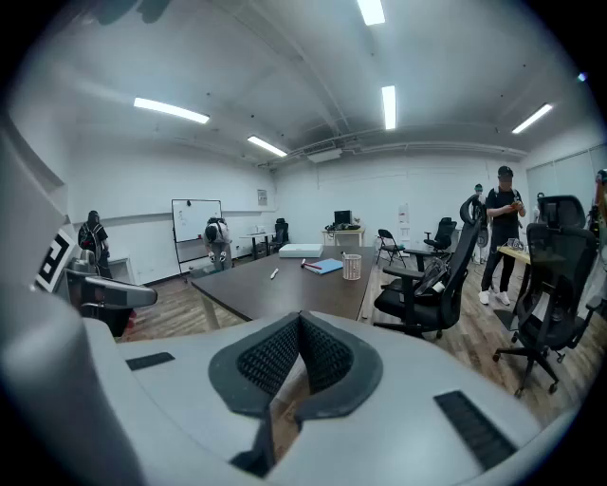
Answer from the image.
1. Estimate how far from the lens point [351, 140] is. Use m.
3.20
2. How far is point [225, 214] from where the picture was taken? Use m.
3.66
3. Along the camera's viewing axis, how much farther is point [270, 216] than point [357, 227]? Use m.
1.92
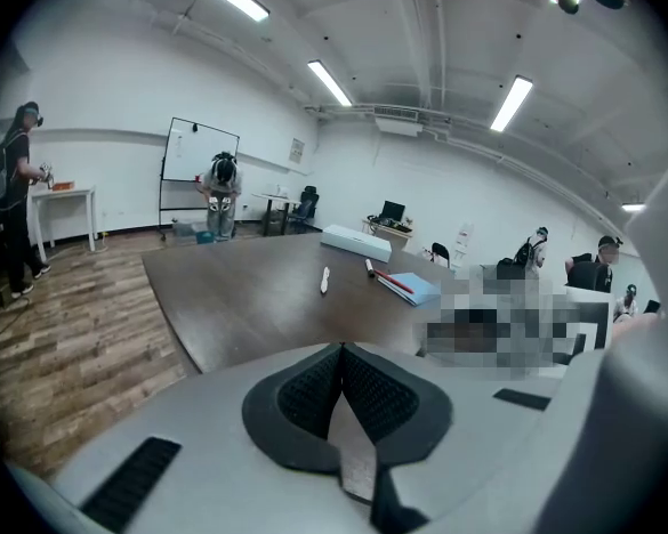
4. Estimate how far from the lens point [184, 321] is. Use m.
0.20
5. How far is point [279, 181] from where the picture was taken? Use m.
3.82
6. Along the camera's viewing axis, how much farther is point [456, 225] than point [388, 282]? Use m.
2.57
